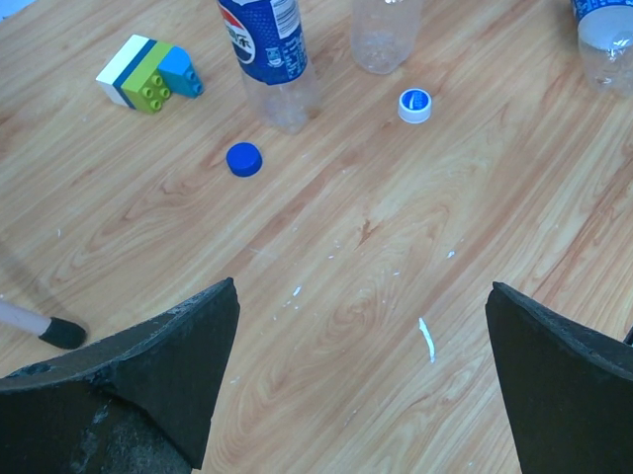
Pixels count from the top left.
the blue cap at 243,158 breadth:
3.0 cm.
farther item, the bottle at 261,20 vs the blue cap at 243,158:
The blue cap.
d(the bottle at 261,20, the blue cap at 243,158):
12.1 cm.
